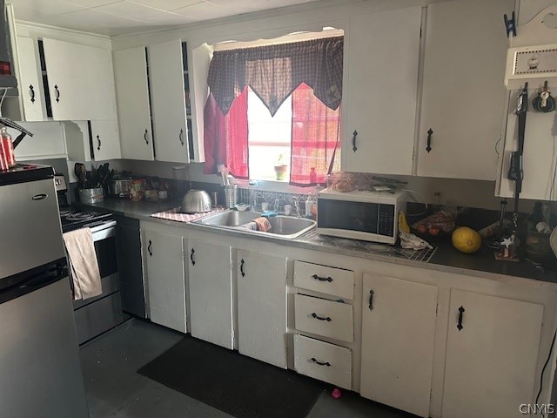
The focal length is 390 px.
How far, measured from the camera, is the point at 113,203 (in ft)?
10.6

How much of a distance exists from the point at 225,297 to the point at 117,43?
2.23m

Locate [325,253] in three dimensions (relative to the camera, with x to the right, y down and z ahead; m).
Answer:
(0.26, 0.25, 2.17)

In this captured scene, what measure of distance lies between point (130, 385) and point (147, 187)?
5.51 ft

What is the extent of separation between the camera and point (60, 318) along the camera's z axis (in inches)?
75.5

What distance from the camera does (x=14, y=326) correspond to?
1732 mm

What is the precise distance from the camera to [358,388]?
2217mm

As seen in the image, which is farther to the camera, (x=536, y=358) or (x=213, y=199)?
(x=213, y=199)

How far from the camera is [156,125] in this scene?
312 cm

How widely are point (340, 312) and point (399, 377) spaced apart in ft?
1.45

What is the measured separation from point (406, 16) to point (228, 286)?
185 cm

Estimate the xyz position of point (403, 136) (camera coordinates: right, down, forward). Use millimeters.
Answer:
(672, -391, 2115)

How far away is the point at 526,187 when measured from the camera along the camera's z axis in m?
1.67

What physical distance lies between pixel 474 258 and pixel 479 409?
73 cm

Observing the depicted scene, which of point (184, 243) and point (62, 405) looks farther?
point (184, 243)

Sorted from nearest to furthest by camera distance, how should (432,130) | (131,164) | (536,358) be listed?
1. (536,358)
2. (432,130)
3. (131,164)

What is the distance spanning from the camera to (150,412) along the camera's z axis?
217 cm

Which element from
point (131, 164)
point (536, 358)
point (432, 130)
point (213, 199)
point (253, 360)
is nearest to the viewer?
point (536, 358)

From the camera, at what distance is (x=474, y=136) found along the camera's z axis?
195 centimetres

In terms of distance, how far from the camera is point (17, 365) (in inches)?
69.1

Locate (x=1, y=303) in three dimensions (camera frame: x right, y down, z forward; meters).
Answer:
(-1.18, 0.40, 1.68)

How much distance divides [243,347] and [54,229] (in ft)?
4.47

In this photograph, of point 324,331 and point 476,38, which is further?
point 324,331
